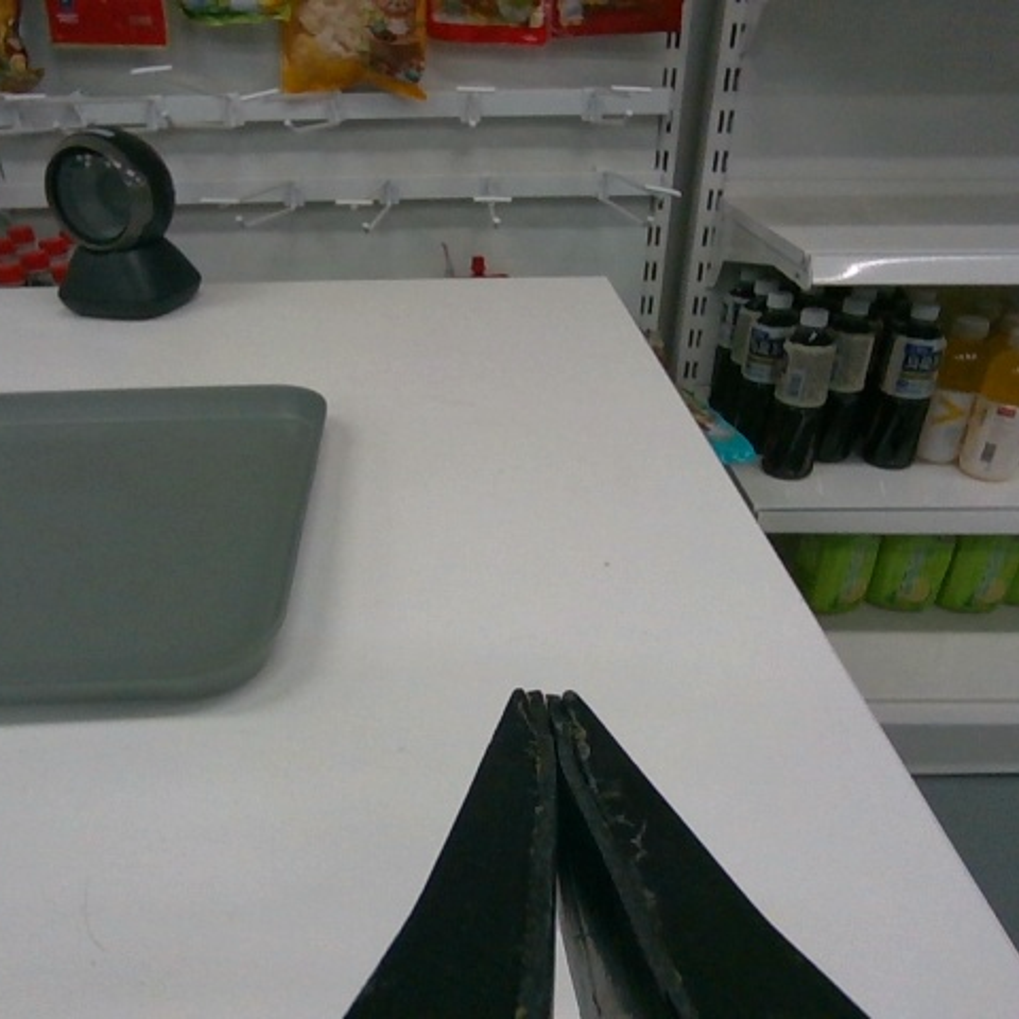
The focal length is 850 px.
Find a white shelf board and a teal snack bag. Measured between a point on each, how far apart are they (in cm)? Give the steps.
White shelf board: at (852, 497), depth ≈ 105.1 cm
Teal snack bag: at (983, 563), depth ≈ 122.8 cm
Offset in the image plane ≈ 28.9 cm
Depth offset = 122.8 - 105.1 = 17.7 cm
Distance = √(offset in the image plane² + depth offset²) = √(28.9² + 17.7²) = 33.9 cm
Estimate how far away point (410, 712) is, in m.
0.298
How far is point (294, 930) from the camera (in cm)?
22.6
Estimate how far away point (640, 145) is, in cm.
116.0
